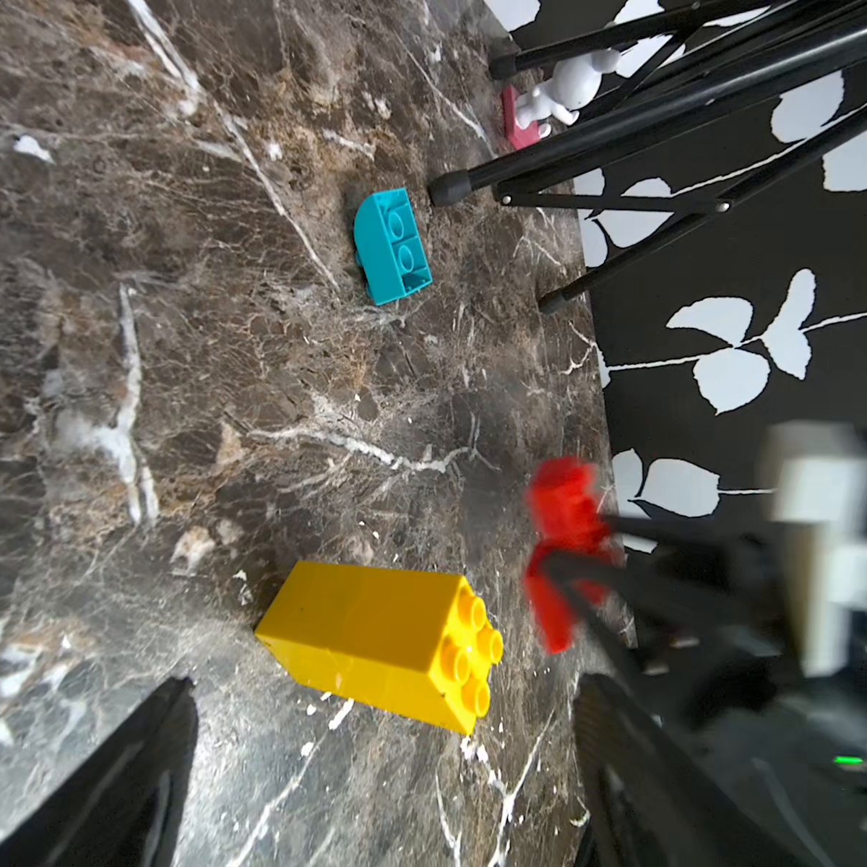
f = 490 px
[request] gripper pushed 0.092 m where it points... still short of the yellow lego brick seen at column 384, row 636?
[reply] No
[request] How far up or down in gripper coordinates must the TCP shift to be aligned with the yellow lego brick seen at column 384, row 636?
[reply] Down by 0.036 m
